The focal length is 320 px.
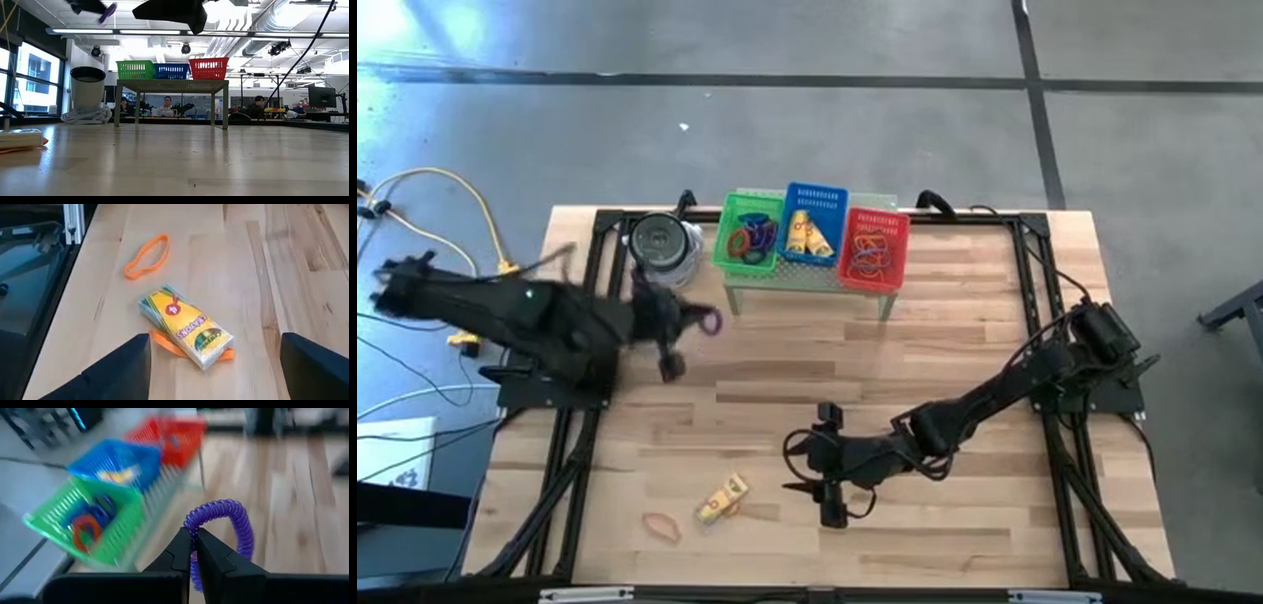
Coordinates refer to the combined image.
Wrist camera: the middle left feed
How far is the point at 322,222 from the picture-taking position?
0.378 metres

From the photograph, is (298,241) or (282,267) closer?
(282,267)

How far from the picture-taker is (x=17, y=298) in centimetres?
154.3

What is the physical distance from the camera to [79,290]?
35.7 cm

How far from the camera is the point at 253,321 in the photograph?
0.298 m

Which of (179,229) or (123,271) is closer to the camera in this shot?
(123,271)

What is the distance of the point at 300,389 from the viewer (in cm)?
9.0

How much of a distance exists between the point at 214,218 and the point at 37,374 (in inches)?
10.88

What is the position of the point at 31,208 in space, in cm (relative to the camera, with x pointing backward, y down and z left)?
(-50.4, -14.9, 22.7)

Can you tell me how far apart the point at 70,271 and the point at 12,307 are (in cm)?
129.7

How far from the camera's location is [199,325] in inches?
11.18

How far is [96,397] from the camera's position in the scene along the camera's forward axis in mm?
64

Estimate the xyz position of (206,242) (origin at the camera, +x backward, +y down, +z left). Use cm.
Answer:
(-38.3, -7.4, -3.9)

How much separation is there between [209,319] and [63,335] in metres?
0.147

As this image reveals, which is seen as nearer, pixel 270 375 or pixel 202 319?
pixel 270 375

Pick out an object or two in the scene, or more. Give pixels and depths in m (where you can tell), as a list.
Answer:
- orange band [145,256]
- yellow packet [186,326]: 0.285 m

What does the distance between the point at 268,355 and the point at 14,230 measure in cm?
122.4

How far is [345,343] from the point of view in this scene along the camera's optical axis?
0.883ft
